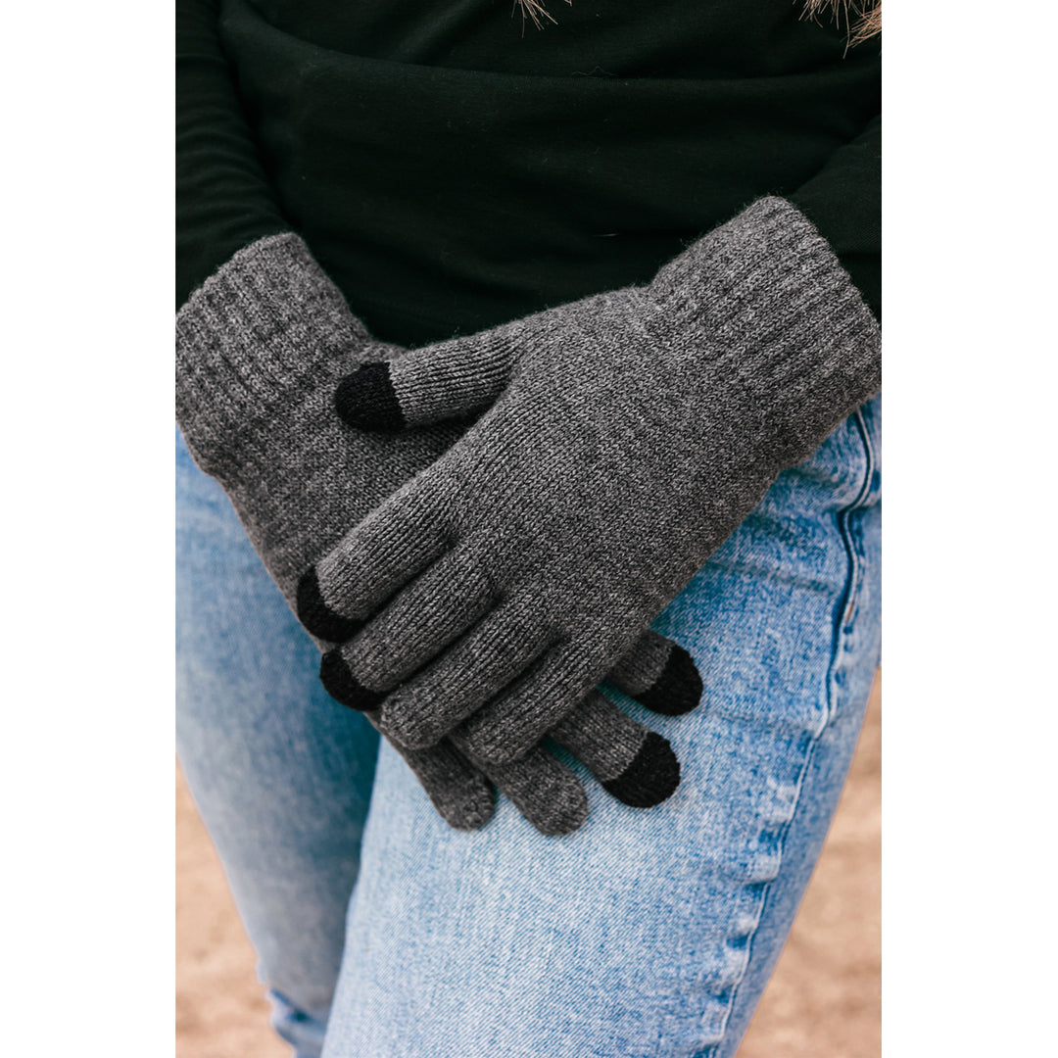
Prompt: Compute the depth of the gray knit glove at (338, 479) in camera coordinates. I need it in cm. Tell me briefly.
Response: I'd estimate 50.8 centimeters.

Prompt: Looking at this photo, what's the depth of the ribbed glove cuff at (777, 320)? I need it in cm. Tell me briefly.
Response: Maybe 48.5 centimeters.

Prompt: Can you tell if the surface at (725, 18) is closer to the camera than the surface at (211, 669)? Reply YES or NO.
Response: YES

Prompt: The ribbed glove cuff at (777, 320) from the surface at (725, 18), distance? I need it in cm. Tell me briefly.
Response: Roughly 11.1 centimeters.

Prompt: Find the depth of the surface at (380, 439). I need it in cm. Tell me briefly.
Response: The surface at (380, 439) sits about 50.9 centimeters away.

